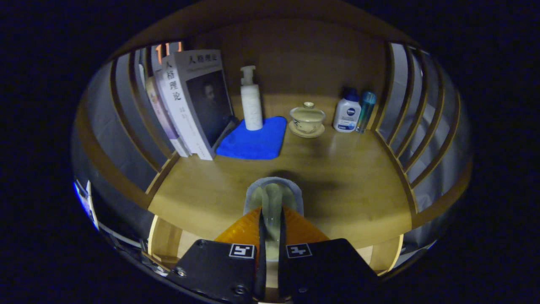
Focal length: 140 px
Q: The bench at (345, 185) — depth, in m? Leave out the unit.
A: 0.21
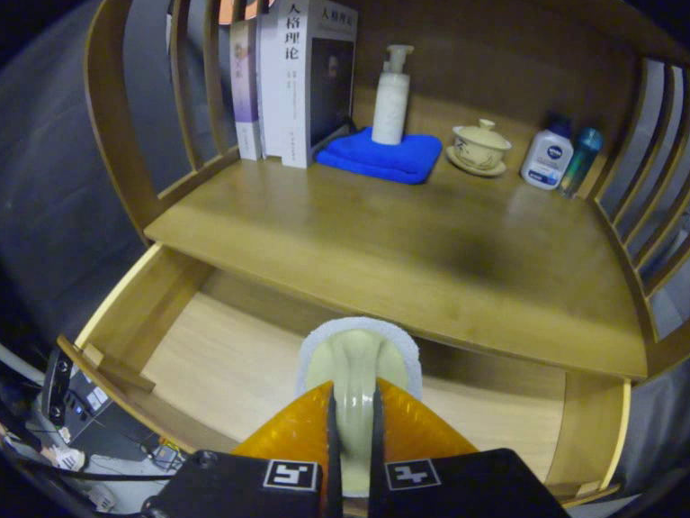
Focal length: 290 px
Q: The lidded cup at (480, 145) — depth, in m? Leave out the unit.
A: 0.32
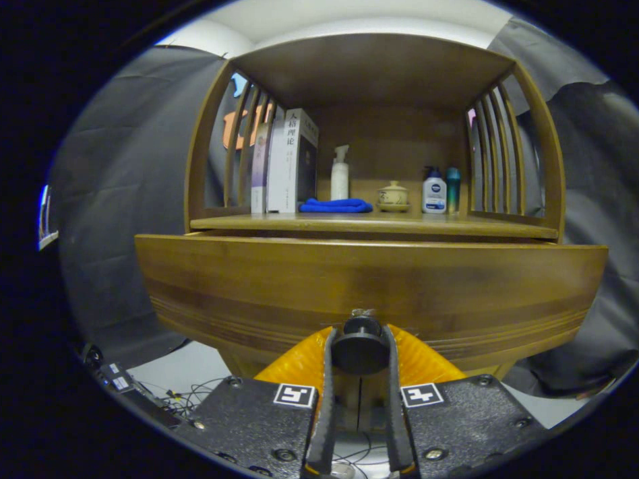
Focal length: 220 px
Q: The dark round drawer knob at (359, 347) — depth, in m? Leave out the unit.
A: 0.10
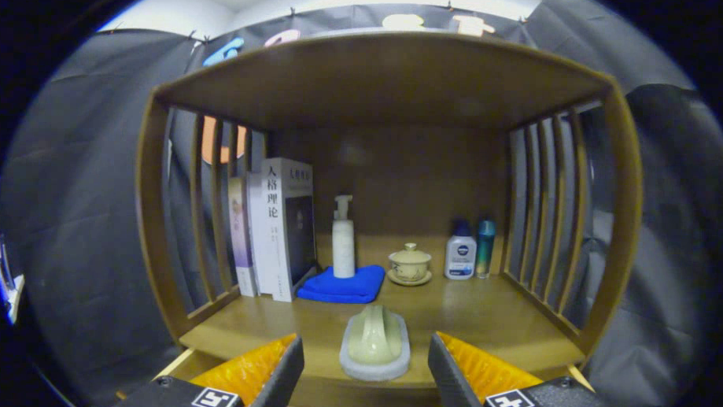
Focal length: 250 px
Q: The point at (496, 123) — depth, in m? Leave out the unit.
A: 0.42
